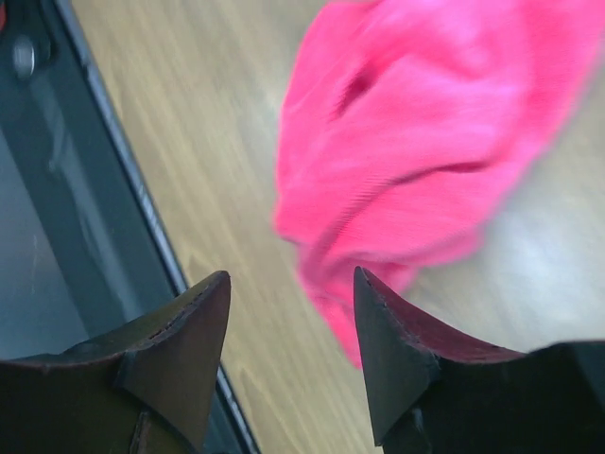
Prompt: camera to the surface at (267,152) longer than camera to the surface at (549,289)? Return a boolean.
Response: True

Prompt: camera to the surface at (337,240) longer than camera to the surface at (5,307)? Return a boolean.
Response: False

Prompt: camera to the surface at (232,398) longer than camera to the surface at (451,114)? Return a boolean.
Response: True

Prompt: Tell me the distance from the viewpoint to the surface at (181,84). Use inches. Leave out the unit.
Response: 12.0

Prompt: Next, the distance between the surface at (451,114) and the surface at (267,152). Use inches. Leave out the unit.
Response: 5.7

